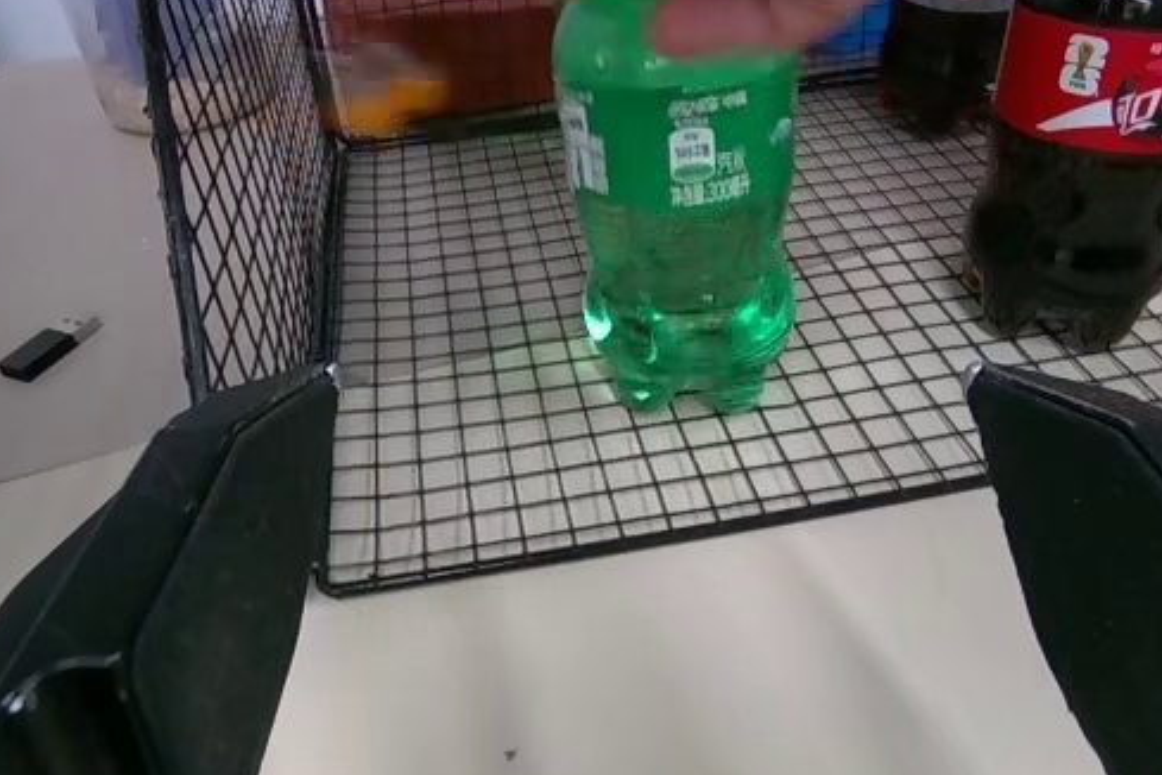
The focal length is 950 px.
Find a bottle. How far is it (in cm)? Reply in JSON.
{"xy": [680, 231], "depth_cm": 23.5}
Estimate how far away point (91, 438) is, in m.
0.292
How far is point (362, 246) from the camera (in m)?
0.369
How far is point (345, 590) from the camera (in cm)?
23.4
